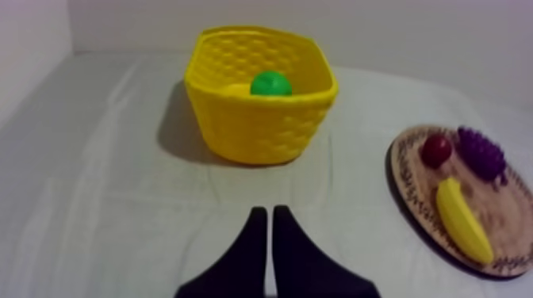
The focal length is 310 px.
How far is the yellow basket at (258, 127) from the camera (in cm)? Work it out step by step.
Actual size: about 17.1 cm
Opposite edges: (184, 81), (327, 110)
Size in pixels = sqrt((327 - 184)^2 + (110 - 81)^2) = 146 px
Depth = focal length * actual size / size in pixels = 310 * 17.1 / 146 = 36.3 cm
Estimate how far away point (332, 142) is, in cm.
47.8
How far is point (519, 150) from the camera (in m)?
0.553
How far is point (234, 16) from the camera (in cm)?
61.0
